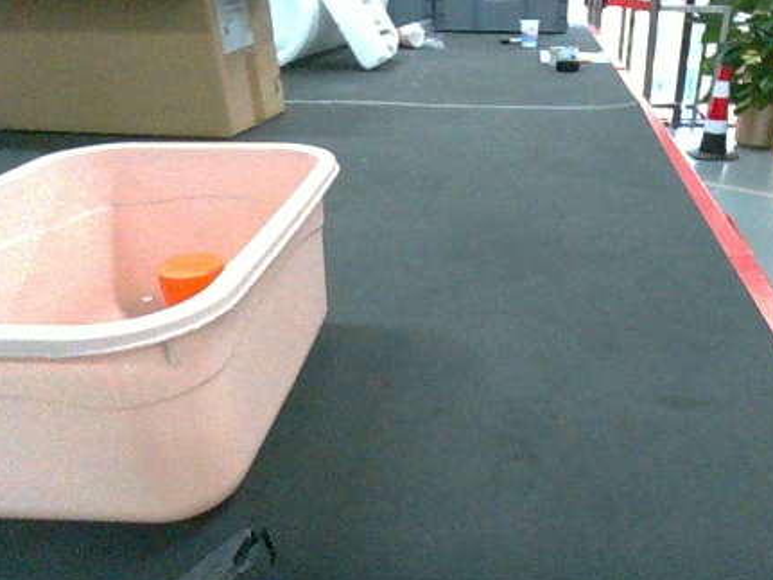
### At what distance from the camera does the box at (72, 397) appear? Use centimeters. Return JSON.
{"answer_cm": 35.0}

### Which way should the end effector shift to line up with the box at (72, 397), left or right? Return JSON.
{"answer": "left"}

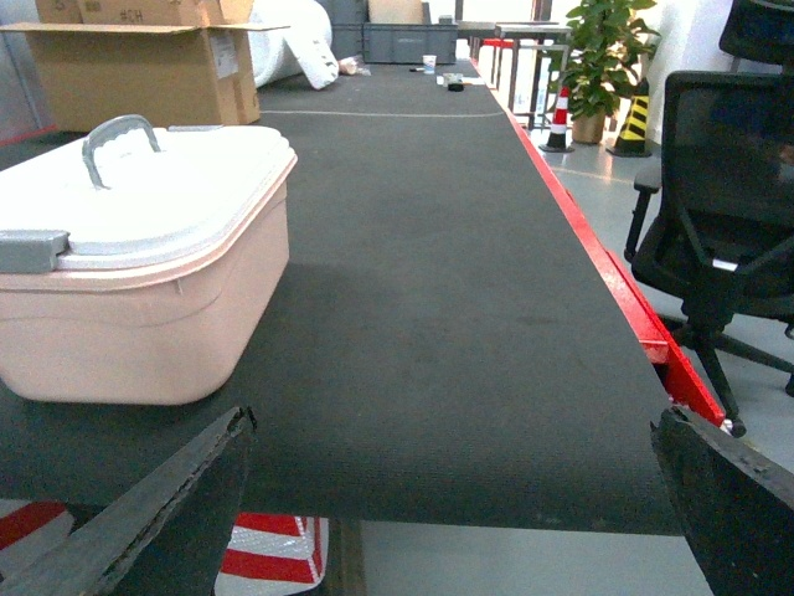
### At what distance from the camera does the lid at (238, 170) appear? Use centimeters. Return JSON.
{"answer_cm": 44.9}

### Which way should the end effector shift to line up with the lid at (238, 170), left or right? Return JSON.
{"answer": "left"}

